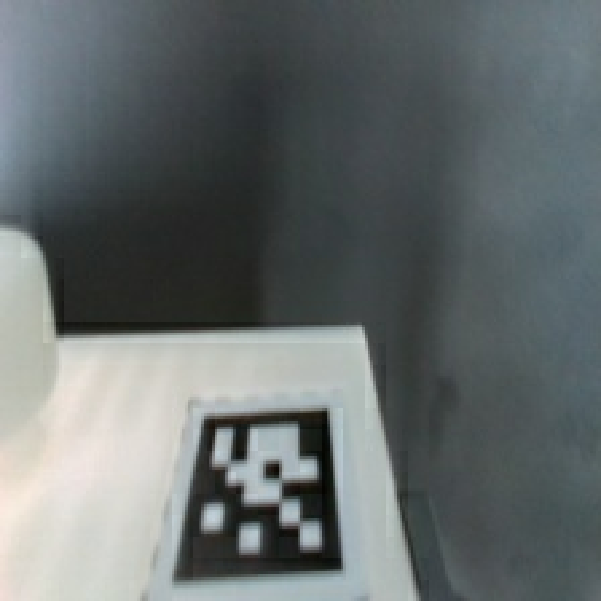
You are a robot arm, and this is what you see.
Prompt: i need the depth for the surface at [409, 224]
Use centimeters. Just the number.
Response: 10.9

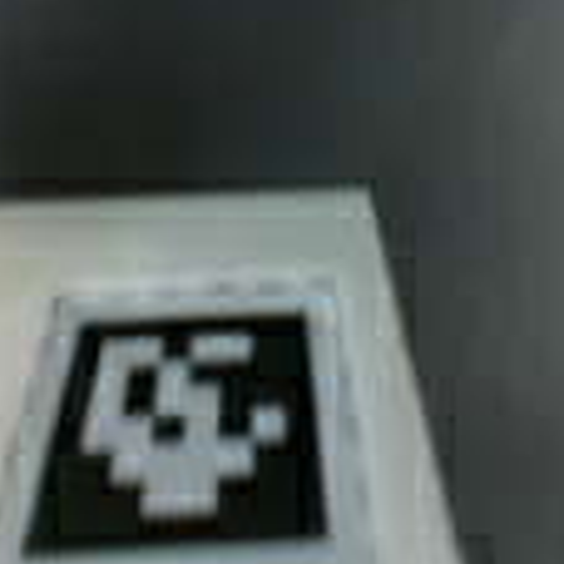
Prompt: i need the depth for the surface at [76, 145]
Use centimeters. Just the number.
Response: 13.7

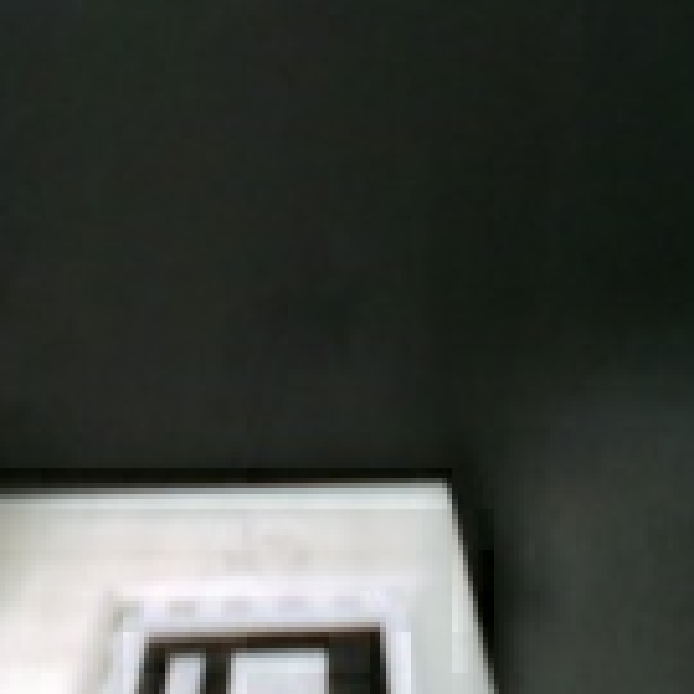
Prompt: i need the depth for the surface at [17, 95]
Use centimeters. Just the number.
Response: 7.8

